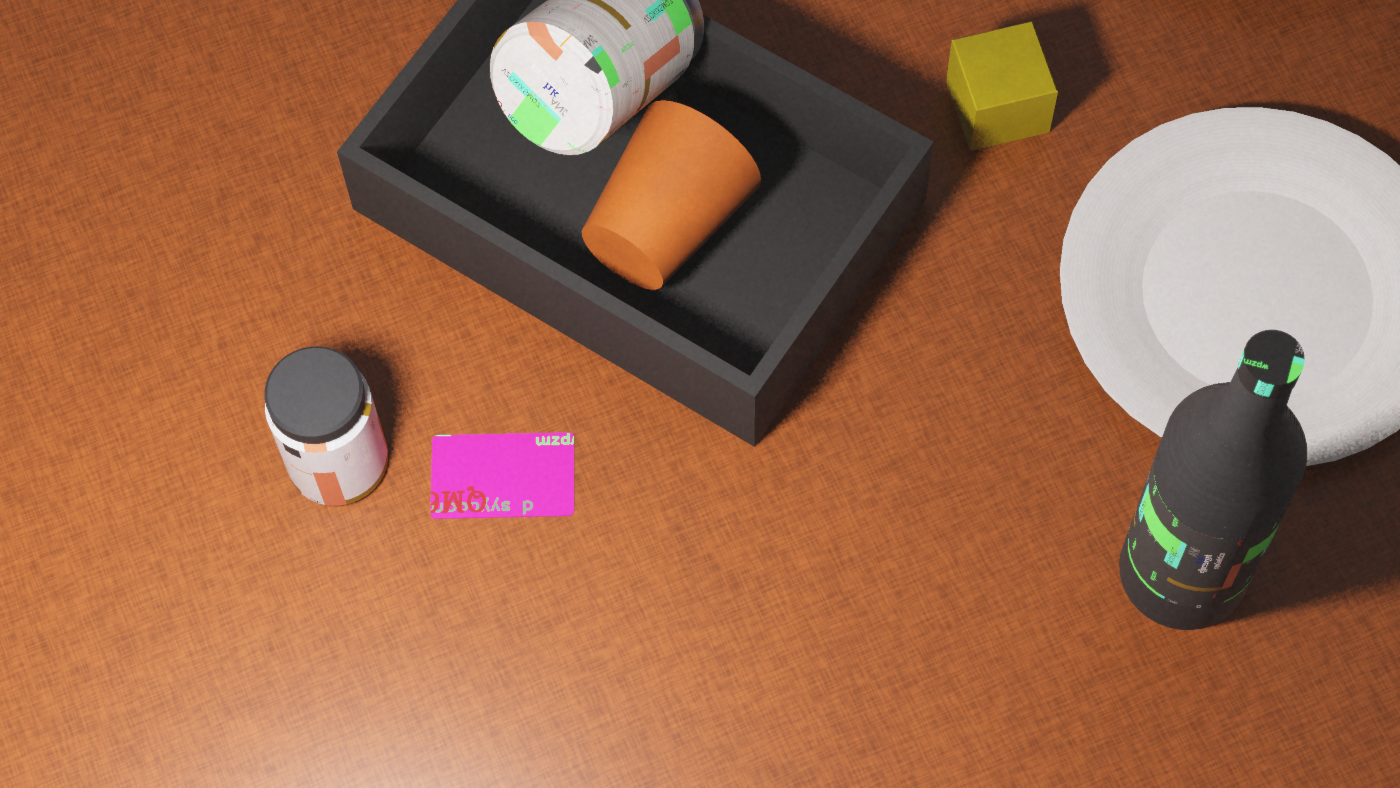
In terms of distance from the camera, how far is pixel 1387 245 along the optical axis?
66.55 inches

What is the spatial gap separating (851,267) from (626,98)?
0.167m

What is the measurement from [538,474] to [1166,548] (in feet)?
1.253

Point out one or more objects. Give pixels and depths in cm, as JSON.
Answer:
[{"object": "cup", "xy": [668, 194], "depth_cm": 163.4}, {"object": "jar", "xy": [325, 425], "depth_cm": 154.4}]

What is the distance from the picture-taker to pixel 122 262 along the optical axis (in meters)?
1.708

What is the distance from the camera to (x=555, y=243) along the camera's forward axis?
1.706 meters

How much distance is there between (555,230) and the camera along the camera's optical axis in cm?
171.0

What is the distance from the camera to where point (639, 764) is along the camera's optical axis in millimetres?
1573

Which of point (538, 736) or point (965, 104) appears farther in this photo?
point (965, 104)

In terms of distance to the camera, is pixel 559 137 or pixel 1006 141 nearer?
pixel 559 137

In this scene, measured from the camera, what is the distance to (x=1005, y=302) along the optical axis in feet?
5.540

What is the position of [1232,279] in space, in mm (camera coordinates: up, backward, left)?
(71, -1688, -329)

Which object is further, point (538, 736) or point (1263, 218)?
point (1263, 218)

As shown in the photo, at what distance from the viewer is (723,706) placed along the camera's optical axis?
1.586 metres

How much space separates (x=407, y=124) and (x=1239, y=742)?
24.73 inches

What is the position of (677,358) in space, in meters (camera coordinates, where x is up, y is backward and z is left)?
(0.021, -1.605, 0.013)

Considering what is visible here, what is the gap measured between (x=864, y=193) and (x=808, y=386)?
136mm

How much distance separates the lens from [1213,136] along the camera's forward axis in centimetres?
171.7
